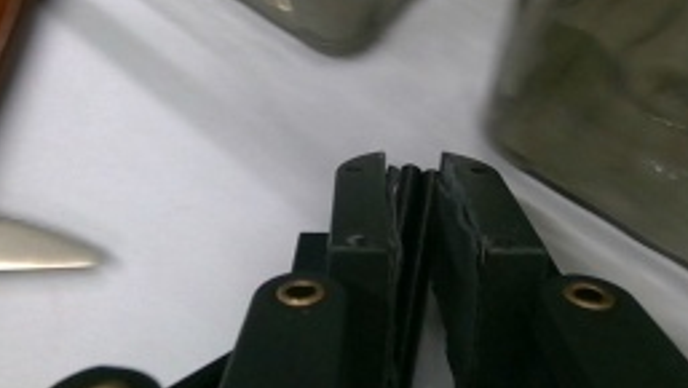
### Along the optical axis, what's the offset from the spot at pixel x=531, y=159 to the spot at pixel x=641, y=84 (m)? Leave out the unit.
-0.032

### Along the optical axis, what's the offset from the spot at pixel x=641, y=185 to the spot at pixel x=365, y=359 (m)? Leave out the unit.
-0.028

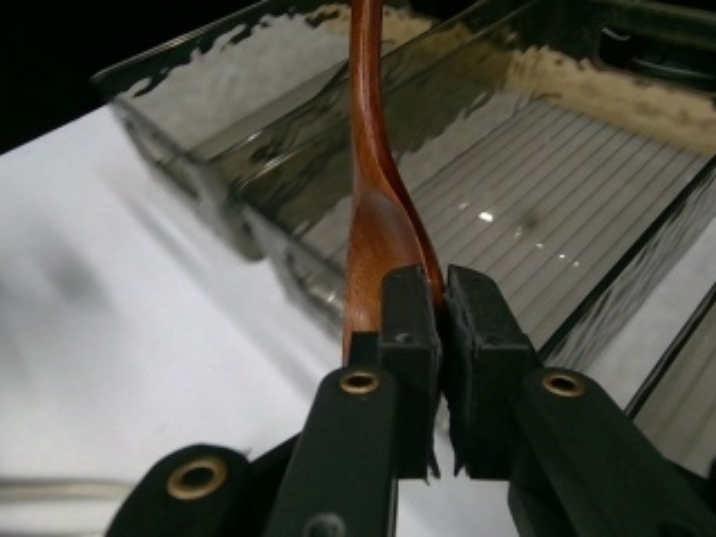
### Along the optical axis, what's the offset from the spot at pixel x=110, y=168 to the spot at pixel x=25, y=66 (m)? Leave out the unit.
0.150

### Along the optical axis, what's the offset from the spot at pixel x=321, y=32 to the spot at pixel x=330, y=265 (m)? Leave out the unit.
-0.242

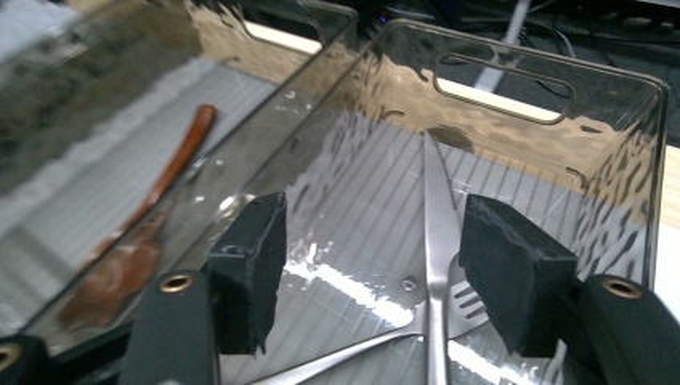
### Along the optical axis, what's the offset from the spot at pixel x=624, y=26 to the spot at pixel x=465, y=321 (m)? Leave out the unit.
-1.200

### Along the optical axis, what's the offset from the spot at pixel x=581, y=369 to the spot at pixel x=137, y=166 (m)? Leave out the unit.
0.201

